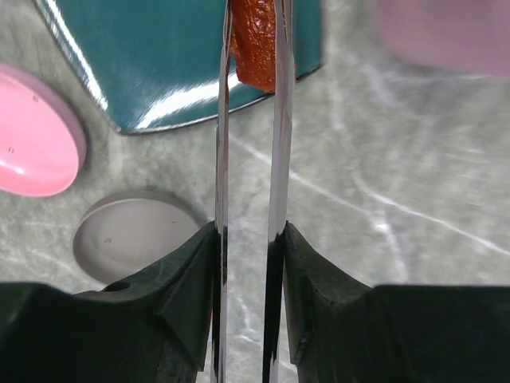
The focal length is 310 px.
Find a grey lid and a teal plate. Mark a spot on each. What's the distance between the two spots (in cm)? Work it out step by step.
Grey lid: pixel (130, 229), depth ≈ 30.4 cm
Teal plate: pixel (144, 57), depth ≈ 22.8 cm
Gap in the image plane ≈ 14.1 cm
Depth gap = 30.4 - 22.8 = 7.6 cm
Straight-line distance = sqrt(gap in the image plane^2 + depth gap^2) = sqrt(14.1^2 + 7.6^2) = 16.0 cm
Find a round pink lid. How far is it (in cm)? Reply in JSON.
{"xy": [43, 147], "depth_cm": 26.6}
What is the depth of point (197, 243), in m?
0.113
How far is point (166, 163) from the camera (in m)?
0.282
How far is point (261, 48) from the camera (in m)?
0.195
